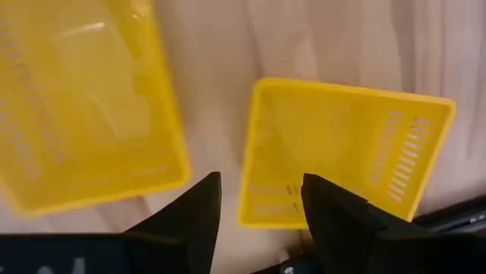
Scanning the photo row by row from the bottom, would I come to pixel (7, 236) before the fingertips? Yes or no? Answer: yes
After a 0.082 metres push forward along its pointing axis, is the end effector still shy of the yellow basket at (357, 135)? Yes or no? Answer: yes
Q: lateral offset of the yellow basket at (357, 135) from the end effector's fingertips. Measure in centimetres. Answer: right: 10 centimetres
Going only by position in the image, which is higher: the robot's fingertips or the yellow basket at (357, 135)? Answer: the yellow basket at (357, 135)
